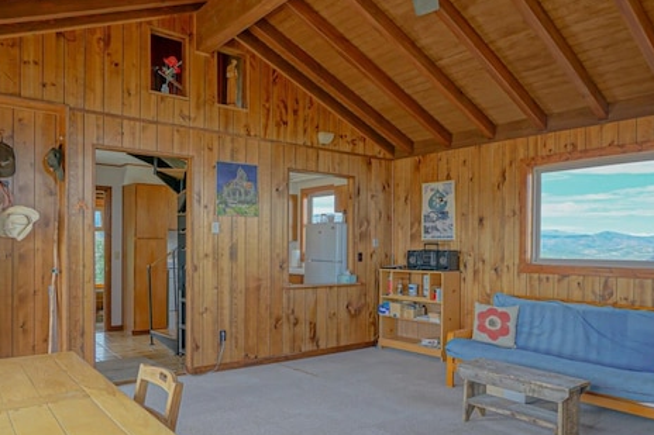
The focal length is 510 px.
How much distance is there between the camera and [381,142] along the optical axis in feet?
21.4

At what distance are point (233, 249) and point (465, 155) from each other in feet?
9.25

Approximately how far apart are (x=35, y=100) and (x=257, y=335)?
9.61ft

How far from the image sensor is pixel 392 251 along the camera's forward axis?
6.64 metres

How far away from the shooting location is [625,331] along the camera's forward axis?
3900mm

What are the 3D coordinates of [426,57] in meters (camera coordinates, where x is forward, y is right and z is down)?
(4.74, 0.93, -1.49)

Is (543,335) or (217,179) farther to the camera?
(217,179)

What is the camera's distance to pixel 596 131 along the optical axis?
180 inches

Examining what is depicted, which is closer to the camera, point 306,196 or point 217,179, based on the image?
point 217,179

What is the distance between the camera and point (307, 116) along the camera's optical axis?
5948 mm

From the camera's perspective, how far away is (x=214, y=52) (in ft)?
17.4

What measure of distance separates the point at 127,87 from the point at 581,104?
4.18 m

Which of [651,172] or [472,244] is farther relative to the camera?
[472,244]

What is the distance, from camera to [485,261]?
5465mm

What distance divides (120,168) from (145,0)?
12.3 feet

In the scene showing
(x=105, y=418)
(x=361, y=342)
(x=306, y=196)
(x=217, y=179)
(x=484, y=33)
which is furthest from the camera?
(x=306, y=196)

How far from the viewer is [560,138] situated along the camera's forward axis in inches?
191

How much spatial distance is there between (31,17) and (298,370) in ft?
12.2

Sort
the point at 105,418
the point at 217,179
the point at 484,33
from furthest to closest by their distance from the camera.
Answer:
the point at 217,179
the point at 484,33
the point at 105,418

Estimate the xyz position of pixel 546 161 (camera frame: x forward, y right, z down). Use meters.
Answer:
(4.95, 2.21, -0.57)

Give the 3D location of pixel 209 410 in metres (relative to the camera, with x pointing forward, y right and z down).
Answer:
(3.91, -0.90, 1.49)

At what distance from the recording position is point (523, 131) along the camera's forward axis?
5.12 m

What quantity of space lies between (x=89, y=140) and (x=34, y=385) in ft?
10.0
